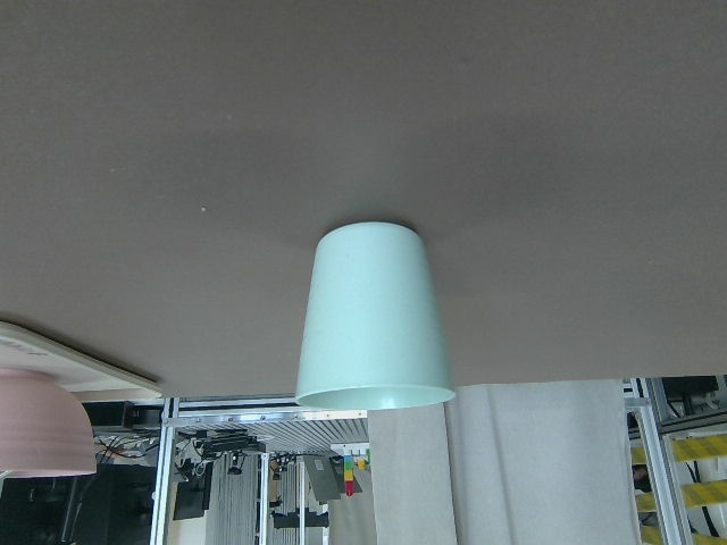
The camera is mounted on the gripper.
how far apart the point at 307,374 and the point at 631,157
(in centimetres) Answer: In the real scene, the point at 307,374 and the point at 631,157 are separated by 16cm, point to point.
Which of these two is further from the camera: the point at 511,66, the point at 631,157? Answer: Of the point at 511,66 and the point at 631,157, the one with the larger depth is the point at 631,157.
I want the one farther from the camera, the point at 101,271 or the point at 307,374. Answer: Comparing how far the point at 101,271 and the point at 307,374 are from the camera, the farther is the point at 101,271.
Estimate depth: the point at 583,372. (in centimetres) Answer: Judging by eye, the point at 583,372 is 67cm from the camera.
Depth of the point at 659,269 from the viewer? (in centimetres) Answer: Along the camera's viewing axis, the point at 659,269 is 34cm out.
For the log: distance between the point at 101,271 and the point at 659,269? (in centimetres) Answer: The point at 659,269 lies at a distance from the point at 101,271 of about 34cm.
